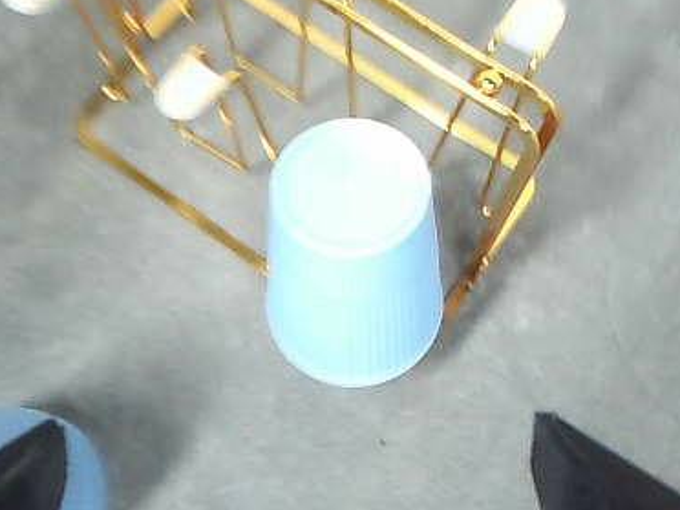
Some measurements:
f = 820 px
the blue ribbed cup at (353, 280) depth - 28.7 centimetres
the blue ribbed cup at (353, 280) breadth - 6.3 centimetres
